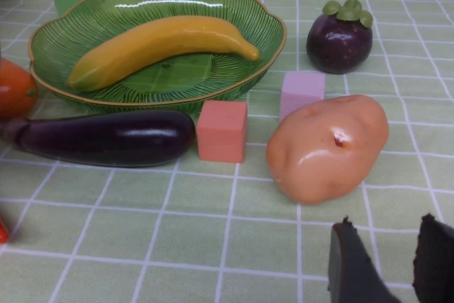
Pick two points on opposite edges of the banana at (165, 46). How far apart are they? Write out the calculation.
True span ≈ 15.7 cm
Edges: (75, 64), (240, 33)
Span in the image = √((240 − 75)² + (64 − 33)²) = 168 px
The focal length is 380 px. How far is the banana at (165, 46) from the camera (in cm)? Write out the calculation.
Distance from the camera = focal length × true span ÷ span in the image = 380 × 15.7 ÷ 168 = 35.5 cm
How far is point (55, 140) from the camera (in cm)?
27.5
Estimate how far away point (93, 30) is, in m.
0.402
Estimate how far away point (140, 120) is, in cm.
26.9
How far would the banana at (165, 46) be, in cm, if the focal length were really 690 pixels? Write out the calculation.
Distance from the camera = focal length × true span ÷ span in the image = 690 × 15.7 ÷ 168 = 64.5 cm
